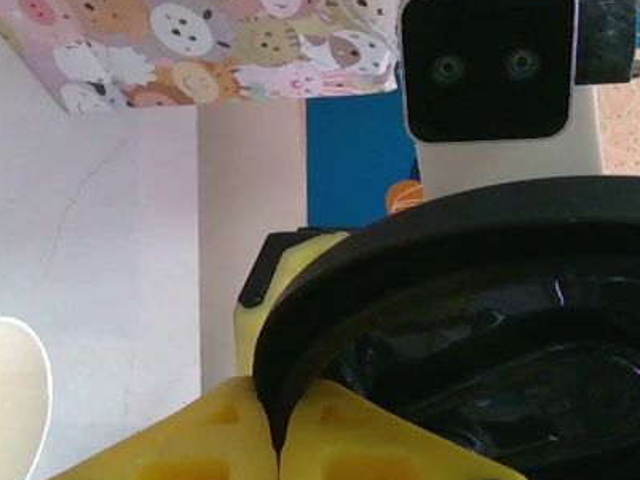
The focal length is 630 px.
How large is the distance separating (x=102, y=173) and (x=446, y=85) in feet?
1.501

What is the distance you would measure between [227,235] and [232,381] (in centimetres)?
77.2

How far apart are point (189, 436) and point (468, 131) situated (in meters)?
0.120

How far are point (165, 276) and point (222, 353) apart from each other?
0.212 metres

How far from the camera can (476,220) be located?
67 mm

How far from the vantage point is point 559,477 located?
109 millimetres

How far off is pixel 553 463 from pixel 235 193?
2.507 feet

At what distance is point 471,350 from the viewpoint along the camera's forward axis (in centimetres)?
9.5

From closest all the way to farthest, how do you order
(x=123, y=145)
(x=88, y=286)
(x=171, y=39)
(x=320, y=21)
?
(x=320, y=21), (x=171, y=39), (x=88, y=286), (x=123, y=145)

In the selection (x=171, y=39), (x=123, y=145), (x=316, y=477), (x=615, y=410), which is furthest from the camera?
(x=123, y=145)

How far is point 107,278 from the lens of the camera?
1.862 feet

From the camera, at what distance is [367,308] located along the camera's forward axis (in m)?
0.074

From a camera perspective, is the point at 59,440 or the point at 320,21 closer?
the point at 320,21

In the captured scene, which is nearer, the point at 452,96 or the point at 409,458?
the point at 409,458

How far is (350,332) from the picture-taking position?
0.248 feet

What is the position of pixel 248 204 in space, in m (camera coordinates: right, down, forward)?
(-0.098, -0.048, 0.848)

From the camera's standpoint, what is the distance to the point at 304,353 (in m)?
0.080

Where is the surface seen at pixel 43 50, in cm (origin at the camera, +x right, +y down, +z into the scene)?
(-19.8, -13.6, 42.6)

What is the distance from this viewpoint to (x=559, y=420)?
101mm

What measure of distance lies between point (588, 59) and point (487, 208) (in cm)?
11.0

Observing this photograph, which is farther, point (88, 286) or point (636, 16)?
point (88, 286)

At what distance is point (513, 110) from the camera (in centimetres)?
16.3

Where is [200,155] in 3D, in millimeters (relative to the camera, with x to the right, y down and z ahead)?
(-166, -117, 851)
